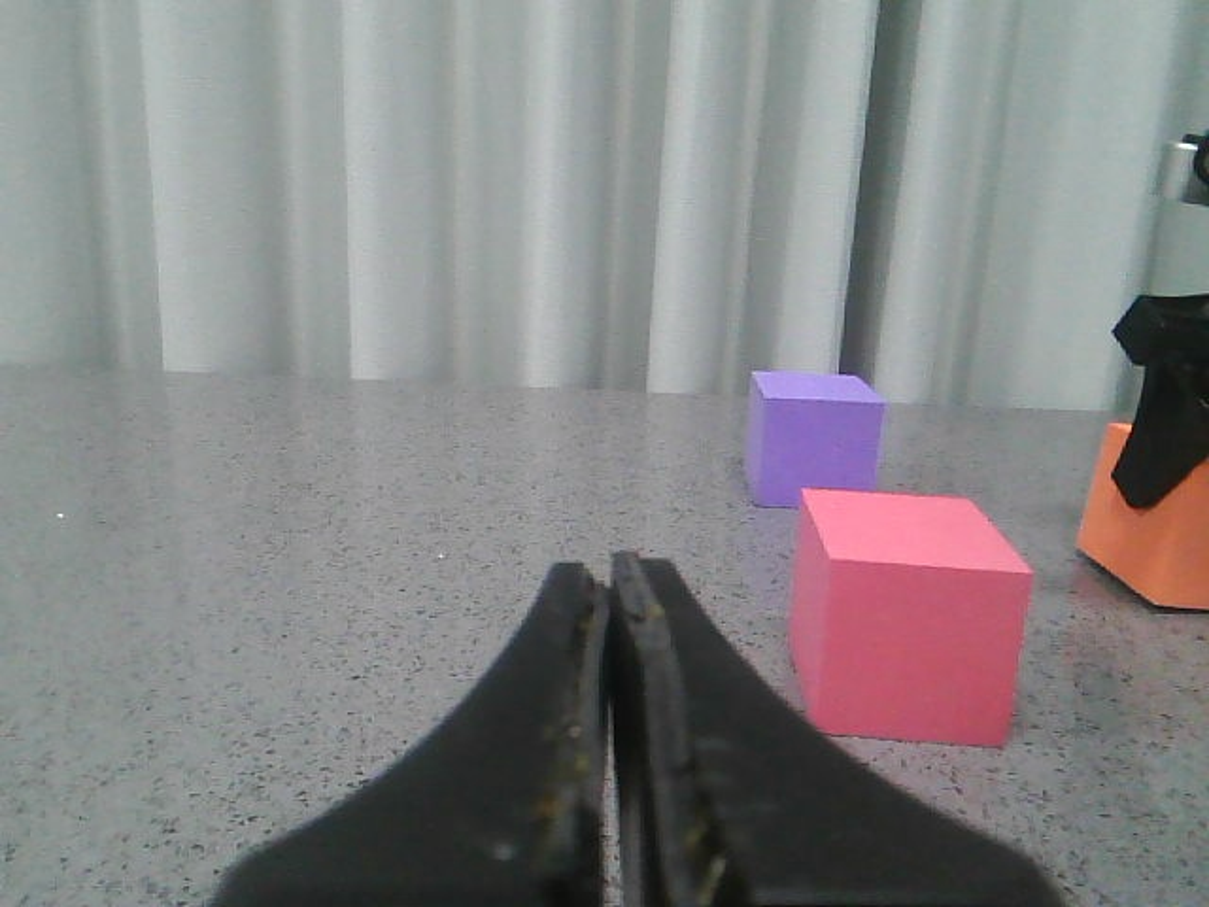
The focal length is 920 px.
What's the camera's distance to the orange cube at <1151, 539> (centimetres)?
39.2 centimetres.
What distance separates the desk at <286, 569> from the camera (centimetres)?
39.9 centimetres.
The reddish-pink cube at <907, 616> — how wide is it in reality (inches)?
3.2 inches.
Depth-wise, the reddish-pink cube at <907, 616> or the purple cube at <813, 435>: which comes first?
The reddish-pink cube.
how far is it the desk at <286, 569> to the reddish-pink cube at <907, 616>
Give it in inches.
10.1 inches.
